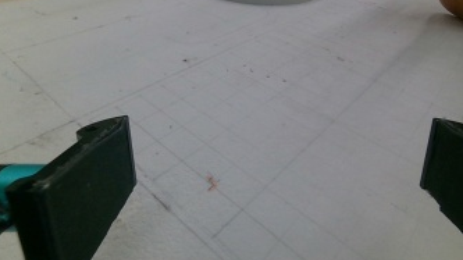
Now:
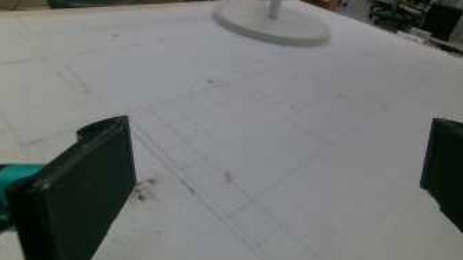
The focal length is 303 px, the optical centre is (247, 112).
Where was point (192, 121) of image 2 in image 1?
[166, 114]
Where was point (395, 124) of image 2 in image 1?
[405, 85]
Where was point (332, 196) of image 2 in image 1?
[339, 190]
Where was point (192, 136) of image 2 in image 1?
[166, 134]
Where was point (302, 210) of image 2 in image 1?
[303, 214]
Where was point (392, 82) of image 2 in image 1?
[397, 34]
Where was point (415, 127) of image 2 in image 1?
[428, 86]
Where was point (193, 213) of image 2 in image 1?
[169, 238]
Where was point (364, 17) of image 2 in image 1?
out of view
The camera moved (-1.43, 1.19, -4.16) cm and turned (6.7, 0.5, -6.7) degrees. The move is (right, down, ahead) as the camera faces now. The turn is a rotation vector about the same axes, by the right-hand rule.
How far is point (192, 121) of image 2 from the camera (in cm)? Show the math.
Match in image 1: (166, 114)
Lens distortion: small
Corrected for the turn = (166, 114) rotated by (-6.7, -0.5, 6.7) degrees = (161, 140)
Shift in x = 161 - 192 = -31 px
Pixels from centre = 161 - 247 = -86 px
Depth = (focal length * move right - pixels from centre * move ahead) / shift = (303 * (-1.43) - (-86) * (-4.16)) / (-31) = (-433.29 - 357.76) / (-31) = -791.05 / (-31) = 25.5 cm
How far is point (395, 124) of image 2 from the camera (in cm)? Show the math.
Match in image 1: (405, 85)
Lens distortion: small
Corrected for the turn = (405, 85) rotated by (-6.7, -0.5, 6.7) degrees = (402, 139)
Shift in y = 139 - 124 = 15 px
Pixels from centre = 139 - 112 = 27 px
Depth = (focal length * move down - pixels from centre * move ahead) / shift = (303 * 1.19 - 27 * (-4.16)) / 15 = (360.57 - (-112.32)) / 15 = 472.89 / 15 = 31.5 cm
